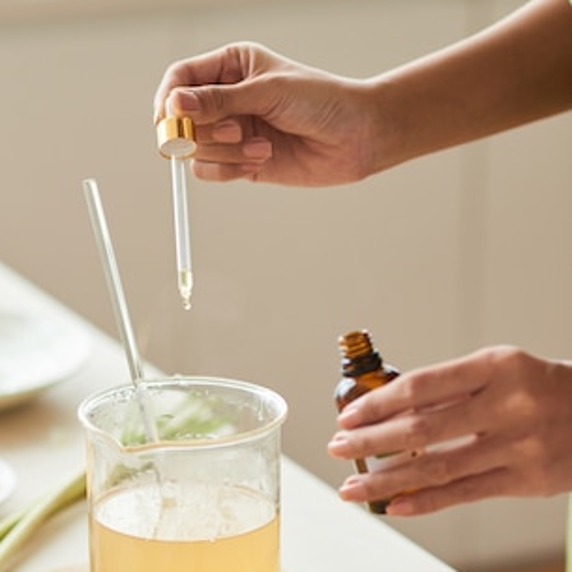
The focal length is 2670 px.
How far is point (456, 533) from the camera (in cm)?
304.7
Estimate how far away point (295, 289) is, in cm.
290.1
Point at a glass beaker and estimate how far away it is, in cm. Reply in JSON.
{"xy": [184, 539], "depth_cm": 125.8}
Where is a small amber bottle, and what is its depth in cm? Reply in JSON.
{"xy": [361, 383], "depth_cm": 128.7}
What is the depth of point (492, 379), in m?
1.196
